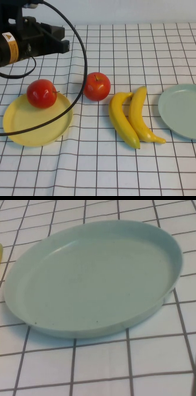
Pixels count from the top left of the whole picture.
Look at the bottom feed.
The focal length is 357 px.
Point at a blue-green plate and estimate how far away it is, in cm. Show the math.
Position in the image: (93, 278)
Endpoints: (6, 302), (182, 257)
Span in the image = sqrt((182 - 6)**2 + (302 - 257)**2) = 182 px
Actual span ~ 19.4 cm
Depth = focal length * actual span / span in the image = 357 * 19.4 / 182 = 38.1 cm
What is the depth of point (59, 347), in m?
0.34
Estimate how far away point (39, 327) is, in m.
0.34
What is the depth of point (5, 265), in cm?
47.5
